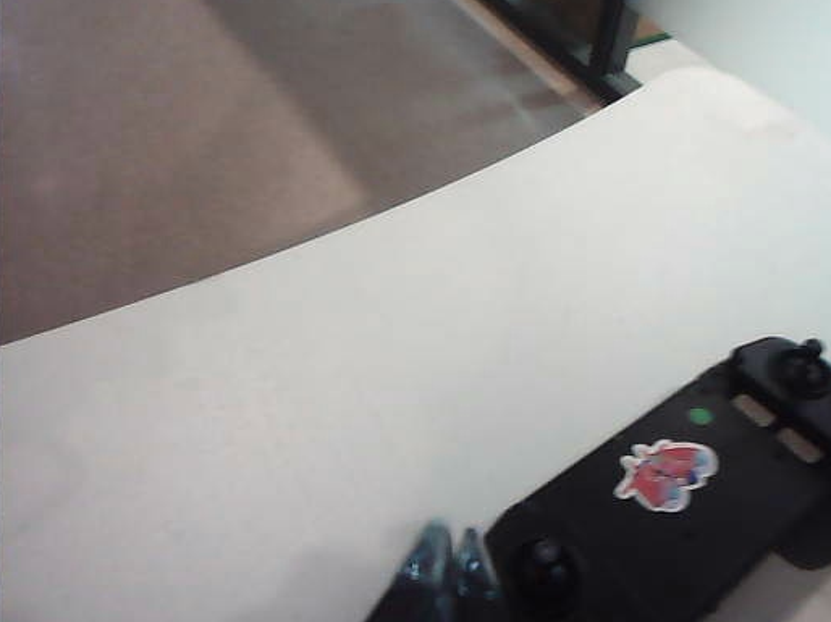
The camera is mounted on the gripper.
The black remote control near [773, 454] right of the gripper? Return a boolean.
True

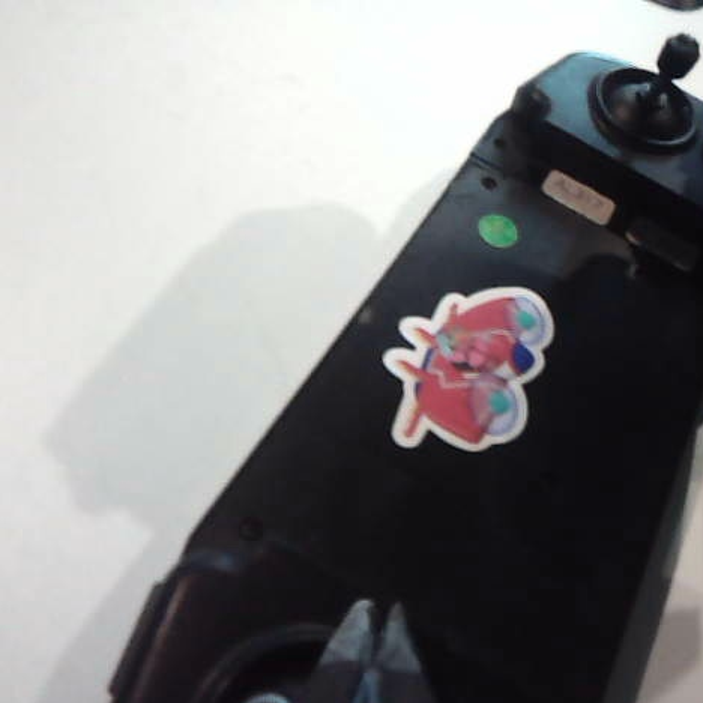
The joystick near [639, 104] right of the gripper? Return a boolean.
True

